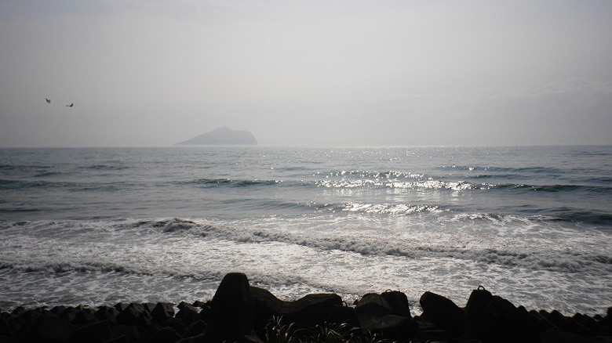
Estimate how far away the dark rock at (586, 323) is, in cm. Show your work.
Endpoints: (572, 318), (598, 324)
Actual size ≈ 37.1 cm
Size in the image = √((598 − 572)² + (324 − 318)²) = 27 px
Focal length ≈ 390 px
Depth = focal length × actual size ÷ size in the image = 390 × 37.1 ÷ 27 = 535.9 cm
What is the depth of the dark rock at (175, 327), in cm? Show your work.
Endpoints: (168, 319), (185, 333)
Actual size ≈ 30.0 cm
Size in the image = √((185 − 168)² + (333 − 319)²) = 22 px
Depth = focal length × actual size ÷ size in the image = 390 × 30.0 ÷ 22 = 531.8 cm
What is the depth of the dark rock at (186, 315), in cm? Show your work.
Endpoints: (179, 307), (199, 317)
Actual size ≈ 32.5 cm
Size in the image = √((199 − 179)² + (317 − 307)²) = 22 px
Depth = focal length × actual size ÷ size in the image = 390 × 32.5 ÷ 22 = 576.1 cm
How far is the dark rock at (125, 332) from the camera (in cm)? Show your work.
Endpoints: (114, 327), (139, 337)
Actual size ≈ 34.3 cm
Size in the image = √((139 − 114)² + (337 − 327)²) = 27 px
Depth = focal length × actual size ÷ size in the image = 390 × 34.3 ÷ 27 = 495.4 cm
